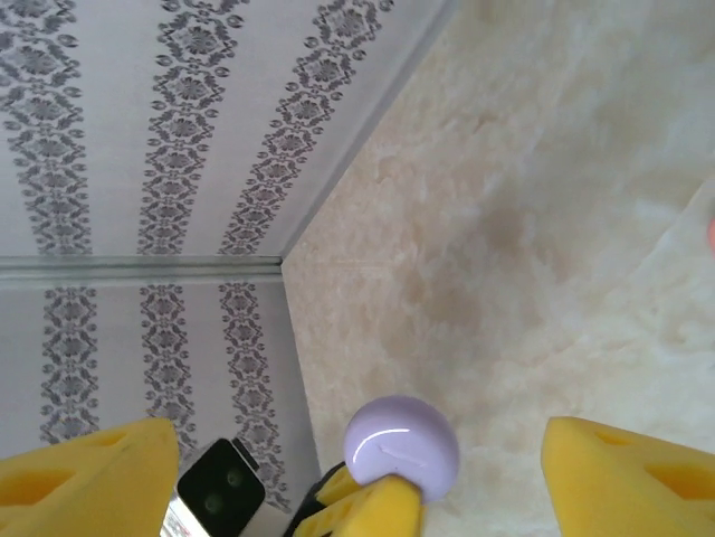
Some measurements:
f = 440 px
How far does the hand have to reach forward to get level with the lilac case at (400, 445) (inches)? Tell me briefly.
Still 2.3 inches.

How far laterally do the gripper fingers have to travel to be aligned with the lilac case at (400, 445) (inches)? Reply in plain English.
Roughly 0.7 inches to the right for the lilac case at (400, 445).

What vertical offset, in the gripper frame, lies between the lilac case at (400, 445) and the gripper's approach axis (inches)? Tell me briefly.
2.6 inches down in the tool frame.

